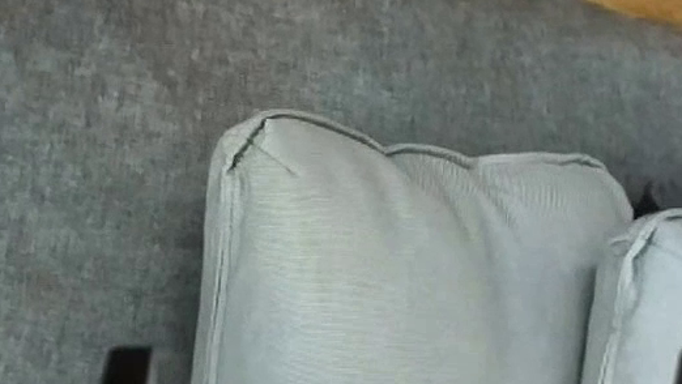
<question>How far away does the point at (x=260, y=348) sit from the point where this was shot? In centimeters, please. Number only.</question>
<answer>61.4</answer>
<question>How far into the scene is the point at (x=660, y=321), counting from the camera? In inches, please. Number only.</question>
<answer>24.4</answer>
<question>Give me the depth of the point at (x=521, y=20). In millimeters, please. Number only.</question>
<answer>956</answer>
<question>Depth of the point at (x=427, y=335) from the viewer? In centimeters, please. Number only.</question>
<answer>63.4</answer>
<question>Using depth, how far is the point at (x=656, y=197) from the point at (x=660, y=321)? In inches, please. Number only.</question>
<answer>13.1</answer>
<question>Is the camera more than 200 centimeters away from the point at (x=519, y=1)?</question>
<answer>No</answer>
